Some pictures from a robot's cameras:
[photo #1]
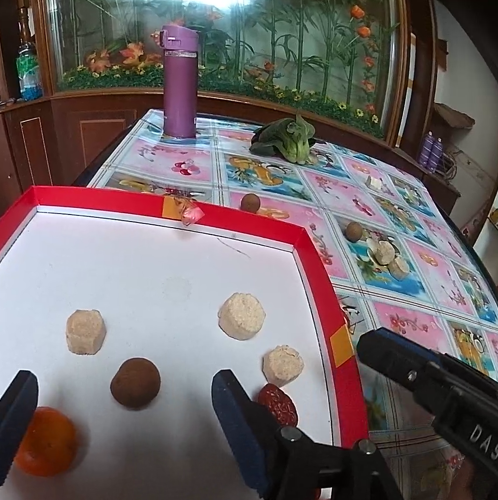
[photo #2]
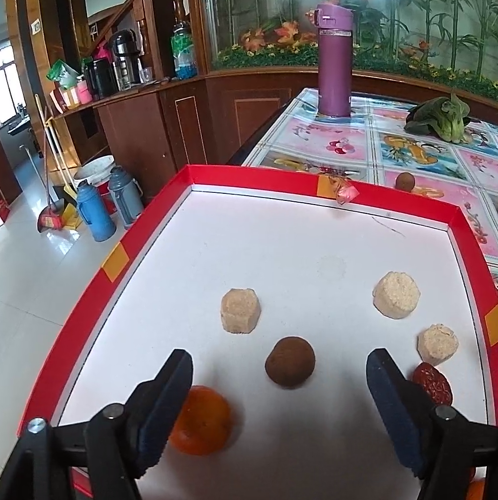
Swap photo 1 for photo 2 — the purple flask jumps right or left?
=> right
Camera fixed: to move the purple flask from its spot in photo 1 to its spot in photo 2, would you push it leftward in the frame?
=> no
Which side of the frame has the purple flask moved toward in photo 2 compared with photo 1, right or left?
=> right
